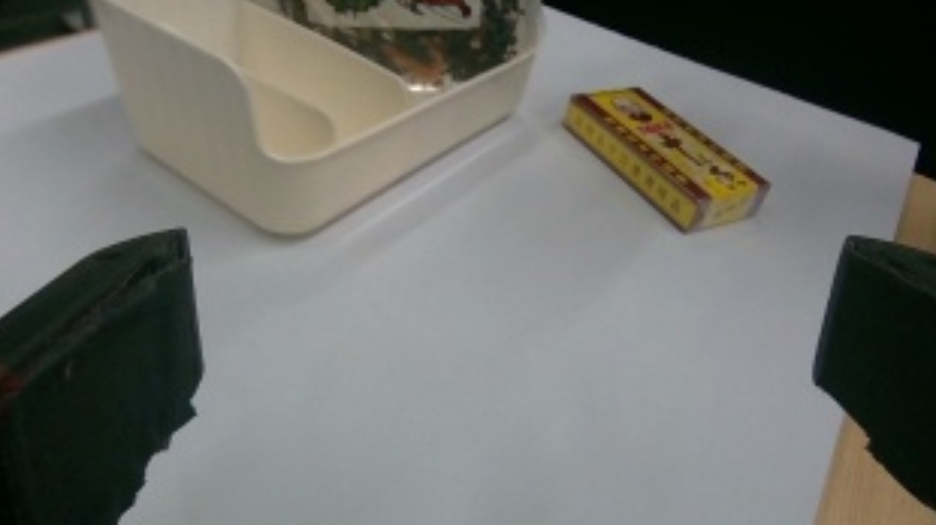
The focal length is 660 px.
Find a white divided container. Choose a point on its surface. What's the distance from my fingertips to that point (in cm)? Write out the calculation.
Where the fingertips would meet: pixel (502, 279), depth ≈ 11.4 cm
White divided container: pixel (288, 125), depth ≈ 30.3 cm
Ahead = object depth − fingertip depth = 30.3 − 11.4 = 18.9 cm
Right of the fingertips ≈ -8.3 cm
Down from the fingertips ≈ -5.9 cm
Distance = √(ahead² + right² + down²) = √(18.9² + (-8.3)² + (-5.9)²) = 21.5 cm
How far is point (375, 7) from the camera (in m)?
0.363
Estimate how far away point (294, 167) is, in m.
0.277
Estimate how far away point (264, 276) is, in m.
0.293
